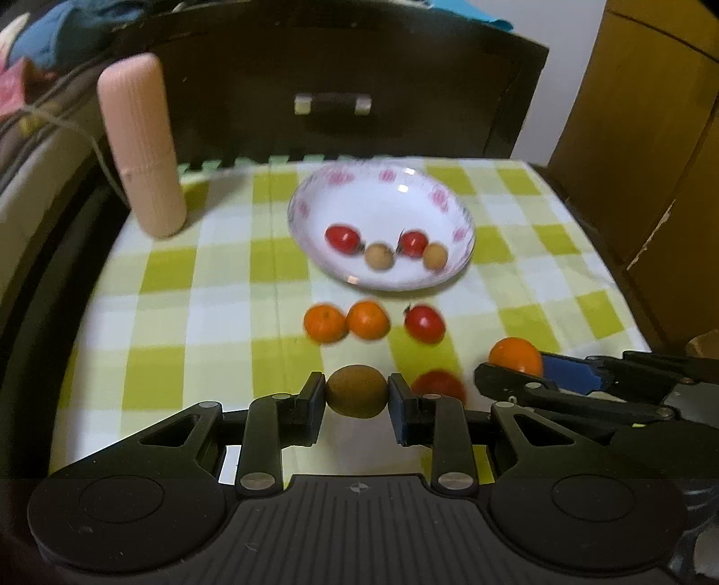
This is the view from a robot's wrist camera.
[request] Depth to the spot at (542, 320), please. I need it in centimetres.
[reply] 29.7
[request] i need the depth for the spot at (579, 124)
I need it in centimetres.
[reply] 70.3
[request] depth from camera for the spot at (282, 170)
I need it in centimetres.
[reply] 38.5
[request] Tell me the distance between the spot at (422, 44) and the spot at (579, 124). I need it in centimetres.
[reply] 72.0
